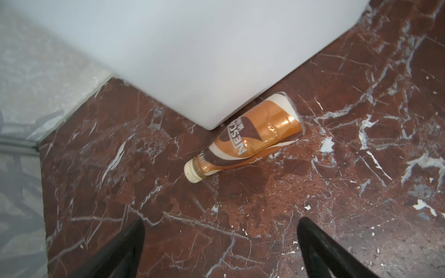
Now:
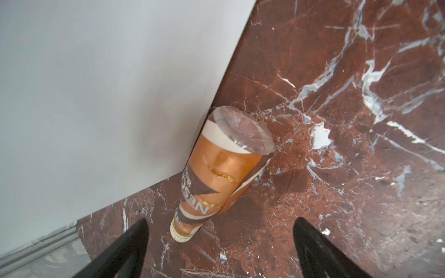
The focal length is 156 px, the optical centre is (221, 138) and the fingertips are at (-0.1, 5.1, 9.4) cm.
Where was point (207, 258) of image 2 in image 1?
[198, 207]
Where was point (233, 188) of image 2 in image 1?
[271, 143]
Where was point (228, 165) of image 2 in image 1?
[281, 123]
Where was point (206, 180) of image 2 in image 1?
[258, 128]
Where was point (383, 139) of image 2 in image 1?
[362, 160]
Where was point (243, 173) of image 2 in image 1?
[286, 134]
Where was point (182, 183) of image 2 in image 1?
[231, 128]
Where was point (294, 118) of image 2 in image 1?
[315, 128]
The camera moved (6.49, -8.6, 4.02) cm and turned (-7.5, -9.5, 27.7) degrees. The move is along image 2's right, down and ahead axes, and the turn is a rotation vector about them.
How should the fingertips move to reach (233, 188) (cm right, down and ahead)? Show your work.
Same point in image 1: (271, 143)
Lens distortion: small
Corrected for the turn = (271, 143) rotated by (7.5, 9.5, -27.7) degrees = (293, 90)
Disparity in y = 90 − 188 = -98 px
Pixels from centre = 90 − 138 = -48 px
Depth = (focal length × move down − pixels from centre × move ahead) / disparity = (156 × (-8.6) − (-48) × 4.02) / (-98) = (-1341.6 − (-192.96)) / (-98) = -1148.64 / (-98) = 11.7 cm
Right of the camera ≈ 0.9 cm
Down from the camera ≈ 3.5 cm
Offset = (right, down, depth) − fingertips = (0.9, 3.5, 11.7) − (-0.1, 5.1, 9.4) = (1.0, -1.6, 2.3) cm
Between the fingers? no
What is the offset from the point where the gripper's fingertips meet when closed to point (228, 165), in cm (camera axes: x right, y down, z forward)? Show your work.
Same point in image 1: (281, 123)
Lens distortion: small
Corrected for the turn = (281, 123) rotated by (7.5, 9.5, -27.7) degrees = (294, 65)
Disparity in y = 65 − 165 = -100 px
Pixels from centre = 65 − 138 = -73 px
Depth = (focal length × move down − pixels from centre × move ahead) / disparity = (156 × (-8.6) − (-73) × 4.02) / (-100) = (-1341.6 − (-293.46)) / (-100) = -1048.14 / (-100) = 10.5 cm
Right of the camera = (x − centre x) × depth / focal length = (228 − 221) × 10.5 / 156 = 0.5 cm
Down from the camera = (y − centre y) × depth / focal length = (165 − 138) × 10.5 / 156 = 1.8 cm
Offset = (right, down, depth) − fingertips = (0.5, 1.8, 10.5) − (-0.1, 5.1, 9.4) = (0.6, -3.3, 1.1) cm
Between the fingers? no
